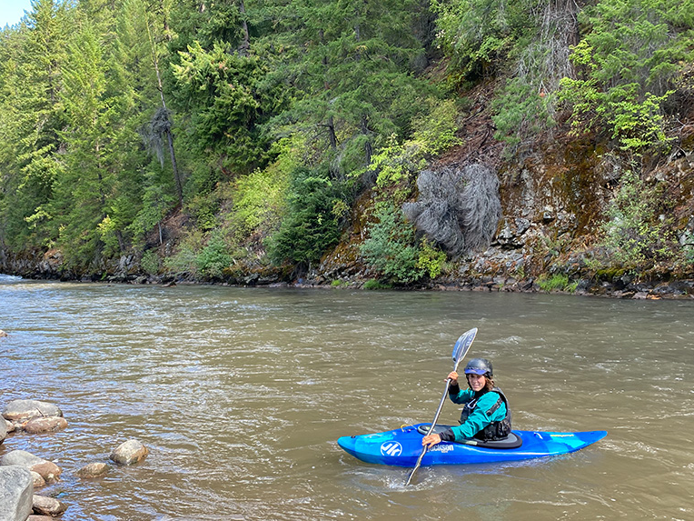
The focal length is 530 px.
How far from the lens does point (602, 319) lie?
33.7ft

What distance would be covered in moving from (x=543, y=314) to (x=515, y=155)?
6.88 m

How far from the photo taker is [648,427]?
204 inches

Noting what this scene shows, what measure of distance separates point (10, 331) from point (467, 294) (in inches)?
441

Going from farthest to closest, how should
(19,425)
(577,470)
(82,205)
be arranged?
(82,205) > (19,425) > (577,470)

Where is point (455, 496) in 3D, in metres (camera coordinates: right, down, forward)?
(0.82, 1.79, 4.07)

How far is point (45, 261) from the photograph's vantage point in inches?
1352

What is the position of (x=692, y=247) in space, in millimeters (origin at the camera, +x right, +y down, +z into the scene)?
(7628, -281, 11968)

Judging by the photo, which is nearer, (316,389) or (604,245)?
(316,389)

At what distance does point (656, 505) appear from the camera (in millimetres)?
3760

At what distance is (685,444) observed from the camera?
187 inches

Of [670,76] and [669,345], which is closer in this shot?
[669,345]

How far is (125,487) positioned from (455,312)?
28.6ft

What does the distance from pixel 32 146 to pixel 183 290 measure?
2136cm

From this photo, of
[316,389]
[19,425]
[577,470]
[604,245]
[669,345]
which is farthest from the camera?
[604,245]

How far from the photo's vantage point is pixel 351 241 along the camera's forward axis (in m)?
19.2

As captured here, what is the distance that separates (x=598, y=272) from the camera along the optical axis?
1346 centimetres

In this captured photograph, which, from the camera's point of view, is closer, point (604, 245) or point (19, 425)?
point (19, 425)

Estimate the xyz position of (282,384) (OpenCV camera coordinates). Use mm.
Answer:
(-838, 1612, 6930)

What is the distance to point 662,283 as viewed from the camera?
1243 cm

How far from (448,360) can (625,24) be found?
10364 millimetres

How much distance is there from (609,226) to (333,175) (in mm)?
10192

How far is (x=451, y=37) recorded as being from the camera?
1903cm
